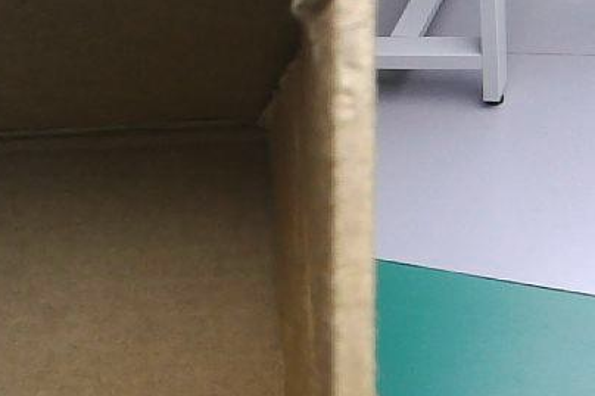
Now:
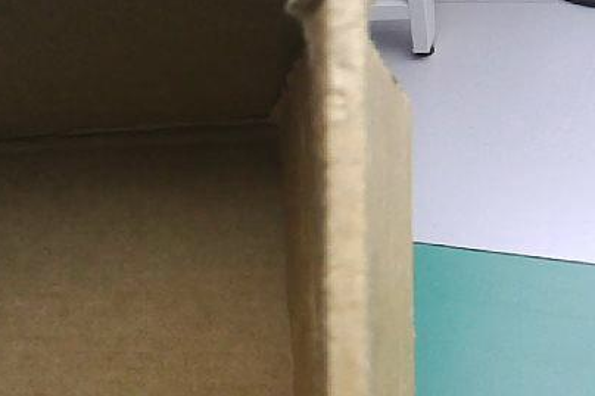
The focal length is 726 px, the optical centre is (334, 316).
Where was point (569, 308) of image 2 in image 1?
out of view
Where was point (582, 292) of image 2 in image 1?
out of view
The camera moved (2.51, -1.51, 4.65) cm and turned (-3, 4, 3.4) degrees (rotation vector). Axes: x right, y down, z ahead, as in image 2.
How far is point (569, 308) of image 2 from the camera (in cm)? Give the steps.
In image 1: out of view, so can't triangulate
Depth ≈ 58.9 cm
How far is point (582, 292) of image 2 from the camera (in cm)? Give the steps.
In image 1: out of view, so can't triangulate
Depth ≈ 59.7 cm
